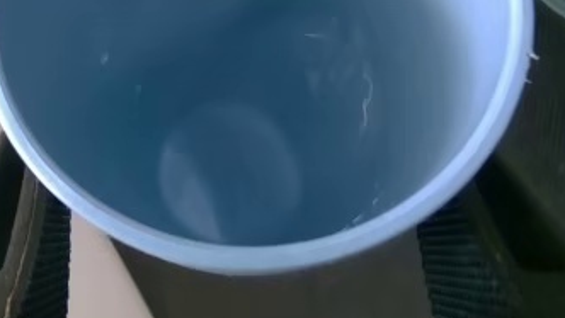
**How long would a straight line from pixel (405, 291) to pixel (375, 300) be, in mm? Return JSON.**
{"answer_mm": 21}

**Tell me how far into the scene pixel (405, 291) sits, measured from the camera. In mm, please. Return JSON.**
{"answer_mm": 287}

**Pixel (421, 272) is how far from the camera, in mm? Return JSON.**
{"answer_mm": 279}

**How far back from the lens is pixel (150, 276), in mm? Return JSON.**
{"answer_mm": 471}

